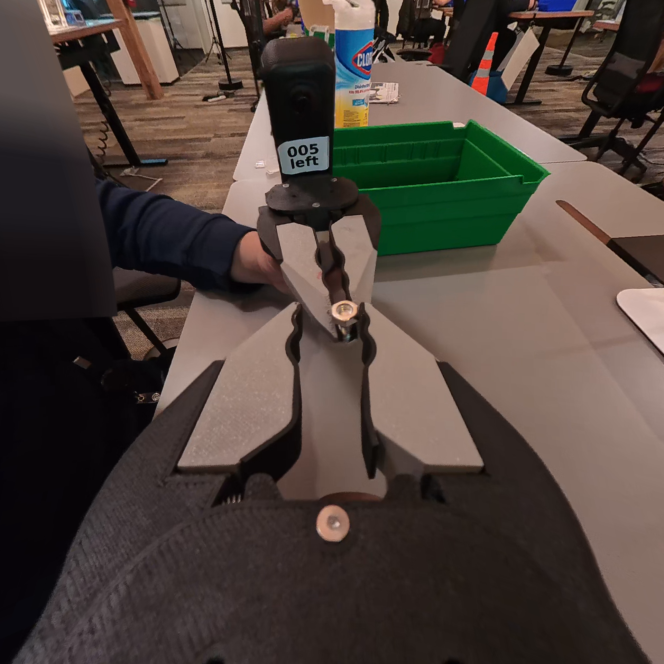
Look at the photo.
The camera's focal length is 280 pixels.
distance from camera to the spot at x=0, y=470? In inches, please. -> Roughly 8.7 in.
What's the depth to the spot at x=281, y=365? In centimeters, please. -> Approximately 9.2 cm.
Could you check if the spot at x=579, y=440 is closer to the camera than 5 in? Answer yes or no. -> no
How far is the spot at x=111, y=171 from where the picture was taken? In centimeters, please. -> It's about 247.6 cm away.
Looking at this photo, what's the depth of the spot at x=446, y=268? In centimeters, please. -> Its depth is about 38.1 cm.
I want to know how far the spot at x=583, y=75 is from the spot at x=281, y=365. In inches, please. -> About 257.0 in, straight-line.
